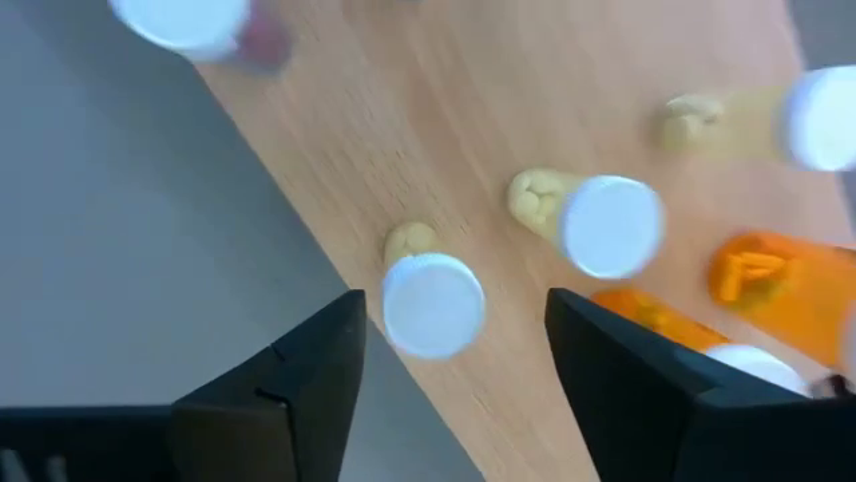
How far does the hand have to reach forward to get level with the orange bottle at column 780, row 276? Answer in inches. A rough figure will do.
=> ~2in
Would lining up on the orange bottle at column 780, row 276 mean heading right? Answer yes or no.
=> yes
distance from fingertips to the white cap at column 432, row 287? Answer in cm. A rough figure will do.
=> ~1cm
